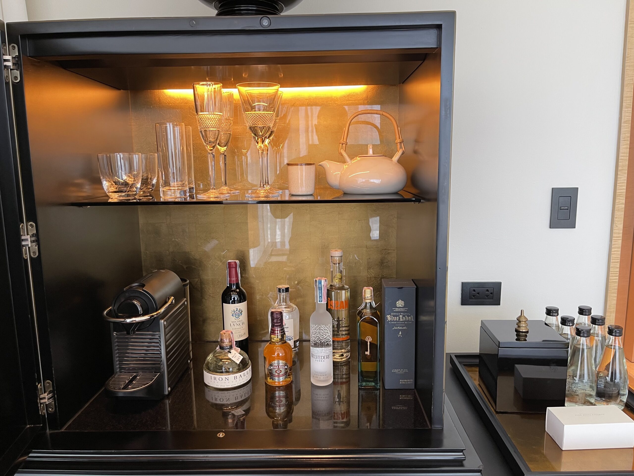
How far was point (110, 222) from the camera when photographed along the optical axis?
129 centimetres

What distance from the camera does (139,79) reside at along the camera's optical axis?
1.28 meters

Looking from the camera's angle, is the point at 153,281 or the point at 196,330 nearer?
the point at 153,281

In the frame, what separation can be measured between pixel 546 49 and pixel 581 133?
28 centimetres

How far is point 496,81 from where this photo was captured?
4.60 feet

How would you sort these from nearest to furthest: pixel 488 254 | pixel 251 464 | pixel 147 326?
pixel 251 464 → pixel 147 326 → pixel 488 254

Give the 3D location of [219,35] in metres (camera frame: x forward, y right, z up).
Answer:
(0.98, -0.21, 0.44)

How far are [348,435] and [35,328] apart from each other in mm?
740

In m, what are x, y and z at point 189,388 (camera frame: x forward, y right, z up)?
(1.24, -0.35, -0.41)

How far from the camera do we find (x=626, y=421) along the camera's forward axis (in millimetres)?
963

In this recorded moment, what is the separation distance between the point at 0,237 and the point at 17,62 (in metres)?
0.37

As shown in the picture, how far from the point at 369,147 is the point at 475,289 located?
0.61m

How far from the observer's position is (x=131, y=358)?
1.18 m

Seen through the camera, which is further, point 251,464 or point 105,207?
point 105,207

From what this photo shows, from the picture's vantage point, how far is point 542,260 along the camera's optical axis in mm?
1480

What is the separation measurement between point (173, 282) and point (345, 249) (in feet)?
1.79

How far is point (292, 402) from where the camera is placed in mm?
1150

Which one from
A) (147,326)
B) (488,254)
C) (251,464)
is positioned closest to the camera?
(251,464)

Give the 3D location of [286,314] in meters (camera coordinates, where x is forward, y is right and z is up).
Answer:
(1.36, -0.09, -0.23)

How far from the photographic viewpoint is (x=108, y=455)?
95cm

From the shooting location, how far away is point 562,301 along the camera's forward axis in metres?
1.50

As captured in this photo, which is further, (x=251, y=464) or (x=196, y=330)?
(x=196, y=330)

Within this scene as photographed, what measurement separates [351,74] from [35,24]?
76 centimetres
